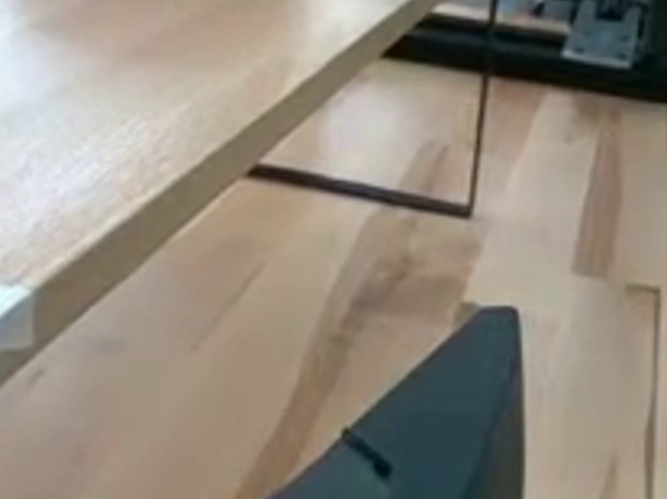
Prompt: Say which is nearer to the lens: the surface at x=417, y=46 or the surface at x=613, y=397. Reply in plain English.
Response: The nearer one is the surface at x=613, y=397.

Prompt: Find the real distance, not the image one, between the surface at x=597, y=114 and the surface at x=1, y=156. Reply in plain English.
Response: Approximately 540 millimeters.

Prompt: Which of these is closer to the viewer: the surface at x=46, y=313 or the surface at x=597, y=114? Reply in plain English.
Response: I'd say the surface at x=46, y=313.

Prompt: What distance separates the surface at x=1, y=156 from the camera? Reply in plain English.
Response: Roughly 218 millimeters from the viewpoint.

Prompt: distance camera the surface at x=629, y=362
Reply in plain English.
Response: Around 417 millimeters.

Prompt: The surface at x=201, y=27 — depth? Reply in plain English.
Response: It's roughly 304 millimeters from the lens.

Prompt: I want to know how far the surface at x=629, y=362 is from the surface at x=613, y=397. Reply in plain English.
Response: It's about 30 millimeters.

